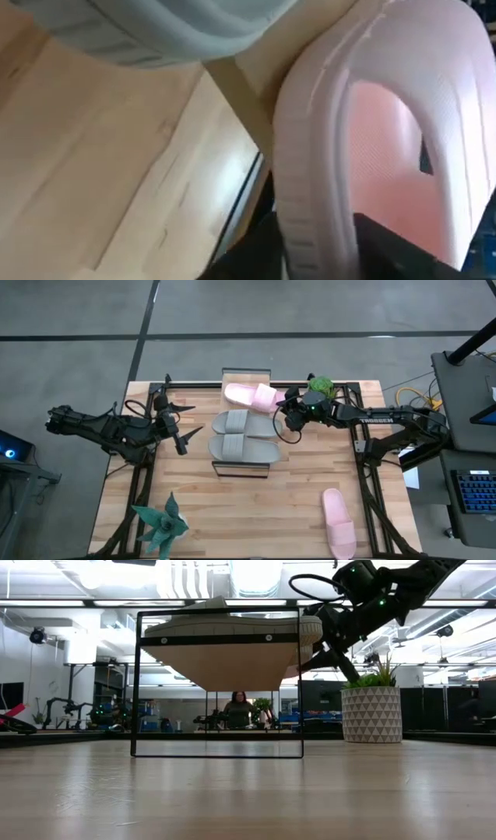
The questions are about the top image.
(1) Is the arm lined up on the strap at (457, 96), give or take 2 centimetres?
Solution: no
